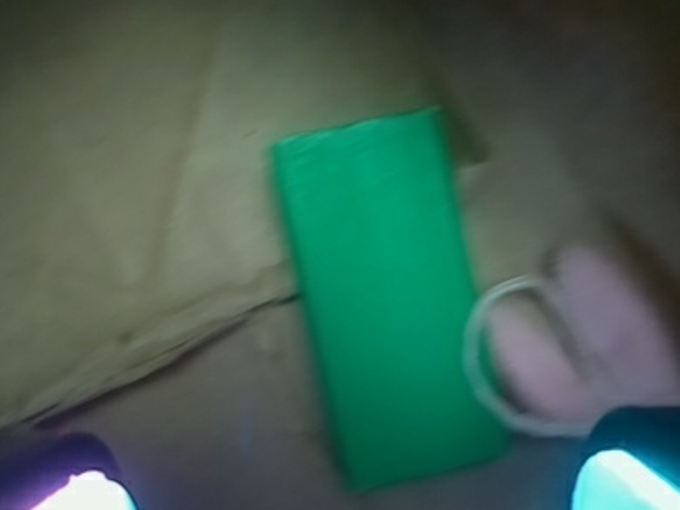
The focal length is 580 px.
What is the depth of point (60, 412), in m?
0.11
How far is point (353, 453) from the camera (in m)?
0.11
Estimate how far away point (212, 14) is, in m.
0.12
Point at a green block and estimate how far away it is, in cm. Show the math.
Location: (365, 190)
Endpoints: (353, 124), (426, 476)
Size in the image = sqrt((426 - 353)**2 + (476 - 124)**2) = 359 px
Physical size ~ 6.9 cm
Distance = focal length * physical size / size in the image = 580 * 6.9 / 359 = 11.1 cm
